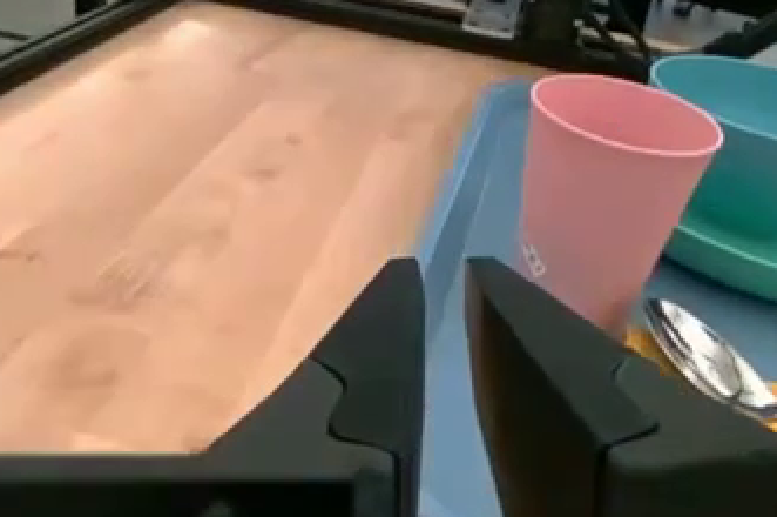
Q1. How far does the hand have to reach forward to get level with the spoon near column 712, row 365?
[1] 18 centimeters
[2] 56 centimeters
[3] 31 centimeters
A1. [1] 18 centimeters

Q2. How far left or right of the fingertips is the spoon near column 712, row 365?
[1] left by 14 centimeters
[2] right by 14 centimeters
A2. [2] right by 14 centimeters

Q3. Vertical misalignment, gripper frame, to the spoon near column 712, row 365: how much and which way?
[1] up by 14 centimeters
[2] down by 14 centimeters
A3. [2] down by 14 centimeters

